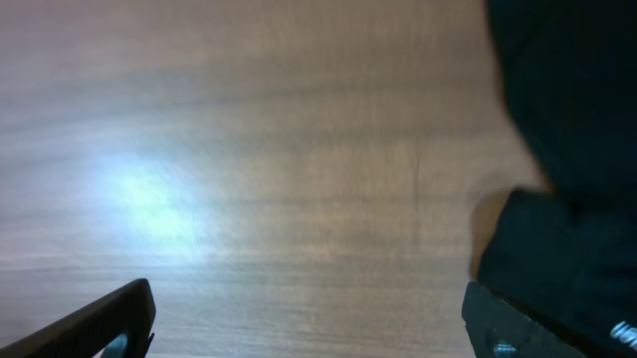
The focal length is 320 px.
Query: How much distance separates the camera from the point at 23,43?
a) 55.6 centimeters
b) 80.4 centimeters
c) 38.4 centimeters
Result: c
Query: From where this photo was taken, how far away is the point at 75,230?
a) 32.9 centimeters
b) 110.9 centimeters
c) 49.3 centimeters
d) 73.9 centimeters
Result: a
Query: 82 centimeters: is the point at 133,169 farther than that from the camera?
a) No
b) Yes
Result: a
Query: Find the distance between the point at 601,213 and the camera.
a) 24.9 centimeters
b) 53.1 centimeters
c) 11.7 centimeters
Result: a
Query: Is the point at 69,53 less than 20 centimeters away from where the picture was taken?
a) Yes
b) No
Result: b
